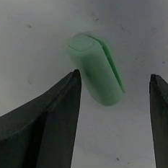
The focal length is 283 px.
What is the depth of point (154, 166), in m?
0.23
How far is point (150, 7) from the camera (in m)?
0.16
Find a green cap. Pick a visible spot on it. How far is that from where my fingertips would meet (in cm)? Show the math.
Where the fingertips would meet: at (115, 79), depth ~ 14.9 cm
Green cap: at (95, 67), depth ~ 16.4 cm
Ahead = object depth - fingertip depth = 16.4 - 14.9 = 1.5 cm
Right of the fingertips ~ -1.2 cm
Down from the fingertips ~ -0.5 cm
Distance = sqrt(ahead**2 + right**2 + down**2) = sqrt(1.5**2 + (-1.2)**2 + (-0.5)**2) = 2.0 cm
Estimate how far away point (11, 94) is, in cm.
16.8
